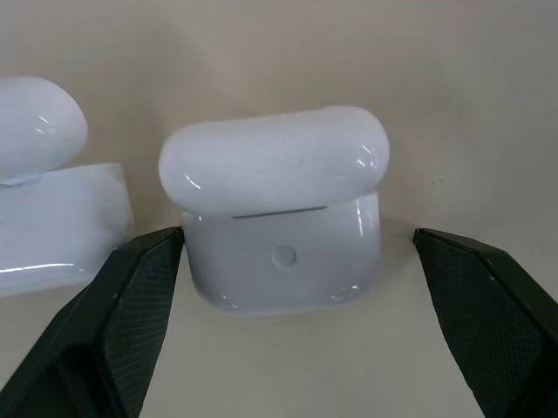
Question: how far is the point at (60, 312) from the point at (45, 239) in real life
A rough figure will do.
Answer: About 24 mm.

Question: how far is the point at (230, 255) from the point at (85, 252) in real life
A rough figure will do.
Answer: About 34 mm.

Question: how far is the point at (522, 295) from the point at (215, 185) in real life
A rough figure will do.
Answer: About 60 mm.

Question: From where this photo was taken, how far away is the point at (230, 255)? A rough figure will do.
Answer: About 86 mm.

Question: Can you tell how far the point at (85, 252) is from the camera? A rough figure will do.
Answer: About 79 mm.

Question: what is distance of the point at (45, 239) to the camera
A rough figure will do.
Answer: About 77 mm.

